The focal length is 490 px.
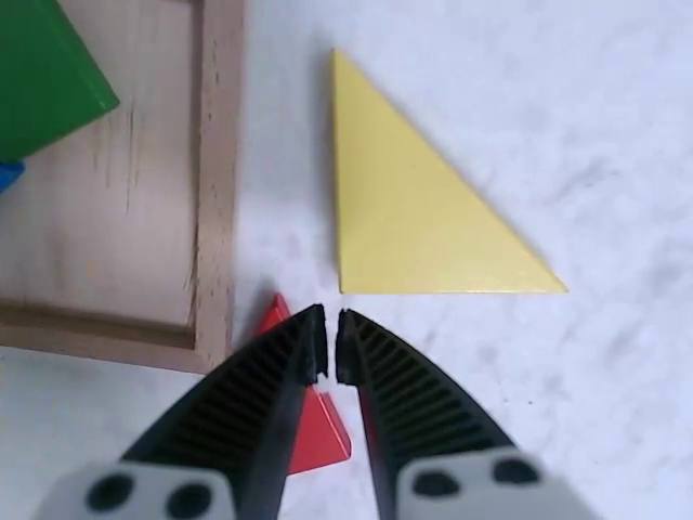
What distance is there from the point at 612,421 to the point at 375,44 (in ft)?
0.50

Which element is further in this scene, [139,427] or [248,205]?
[139,427]

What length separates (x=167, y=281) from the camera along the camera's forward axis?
0.16 metres

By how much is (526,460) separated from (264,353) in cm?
5.9

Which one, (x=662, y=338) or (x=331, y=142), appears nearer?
(x=331, y=142)

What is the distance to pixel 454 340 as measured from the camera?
0.17 metres

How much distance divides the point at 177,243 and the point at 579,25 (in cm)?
12.9

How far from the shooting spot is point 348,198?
13.8 centimetres

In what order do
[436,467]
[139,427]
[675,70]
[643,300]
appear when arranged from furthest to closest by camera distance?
[139,427], [643,300], [675,70], [436,467]

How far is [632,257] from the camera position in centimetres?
15.3

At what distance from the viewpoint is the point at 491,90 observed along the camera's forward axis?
0.14 m

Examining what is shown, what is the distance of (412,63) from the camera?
0.13m

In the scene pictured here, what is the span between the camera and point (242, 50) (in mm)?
126

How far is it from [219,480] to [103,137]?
10.9 cm

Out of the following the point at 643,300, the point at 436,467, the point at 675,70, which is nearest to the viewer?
the point at 436,467

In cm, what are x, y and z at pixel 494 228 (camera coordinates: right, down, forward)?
(4.0, -0.9, 14.1)

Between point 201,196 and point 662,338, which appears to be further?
point 662,338

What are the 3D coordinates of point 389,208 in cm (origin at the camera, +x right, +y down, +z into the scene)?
(0.9, -1.5, 13.9)

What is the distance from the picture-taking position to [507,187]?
5.72 inches

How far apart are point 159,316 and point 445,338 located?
0.313 feet

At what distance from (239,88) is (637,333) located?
0.15 meters

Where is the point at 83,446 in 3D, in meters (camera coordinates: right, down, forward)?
(-0.105, 0.072, 0.188)

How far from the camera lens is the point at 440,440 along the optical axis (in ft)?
0.28
